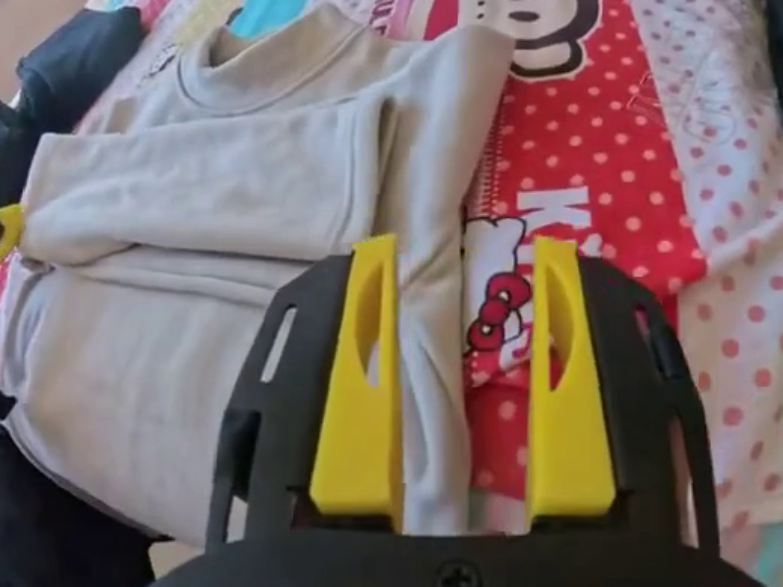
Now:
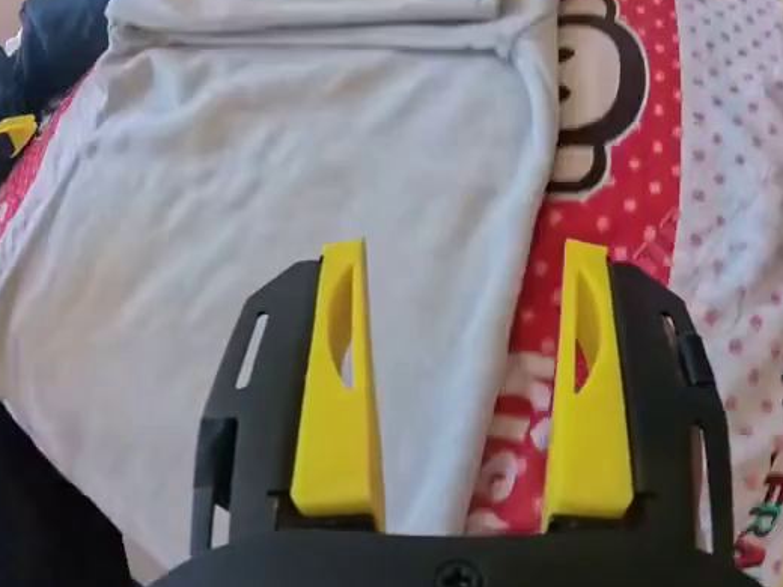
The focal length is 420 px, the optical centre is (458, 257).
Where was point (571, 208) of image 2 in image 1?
[562, 84]
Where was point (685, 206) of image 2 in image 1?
[656, 68]
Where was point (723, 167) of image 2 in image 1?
[678, 40]
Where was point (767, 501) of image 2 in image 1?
out of view
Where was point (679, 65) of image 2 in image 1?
out of view
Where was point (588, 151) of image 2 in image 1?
[564, 46]
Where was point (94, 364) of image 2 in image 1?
[119, 323]
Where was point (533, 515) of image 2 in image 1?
hidden
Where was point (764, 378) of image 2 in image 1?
[770, 169]
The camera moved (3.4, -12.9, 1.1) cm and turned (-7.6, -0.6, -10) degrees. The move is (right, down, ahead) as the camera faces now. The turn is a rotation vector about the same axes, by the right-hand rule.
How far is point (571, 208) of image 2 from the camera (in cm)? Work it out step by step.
Match in image 1: (562, 84)
Lens distortion: too large to triangulate
Depth by eye: about 28.6 cm
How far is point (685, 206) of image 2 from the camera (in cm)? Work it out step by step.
Match in image 1: (656, 68)
Lens distortion: too large to triangulate
Depth by eye: about 27.5 cm
